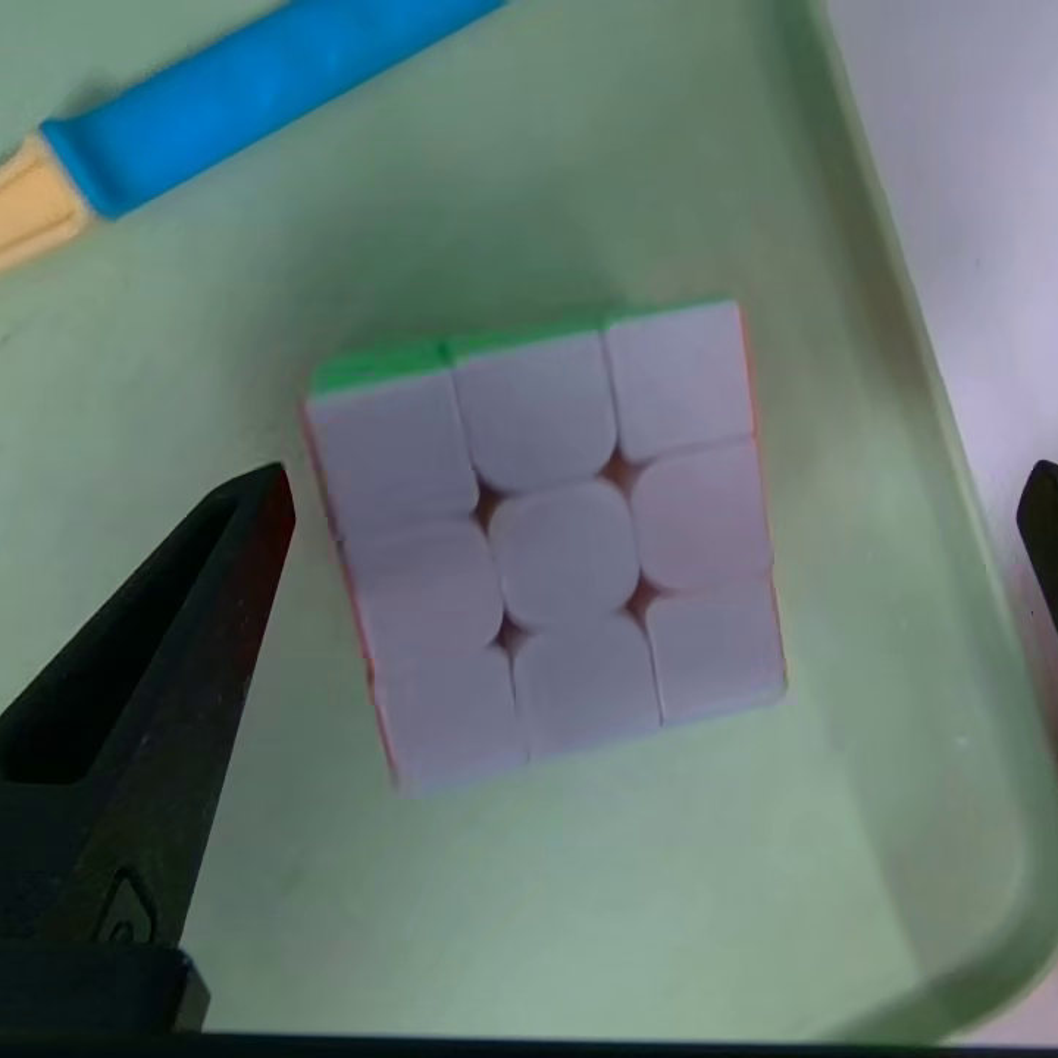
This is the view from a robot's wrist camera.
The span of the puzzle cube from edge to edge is five centimetres.
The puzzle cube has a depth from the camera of twelve centimetres.
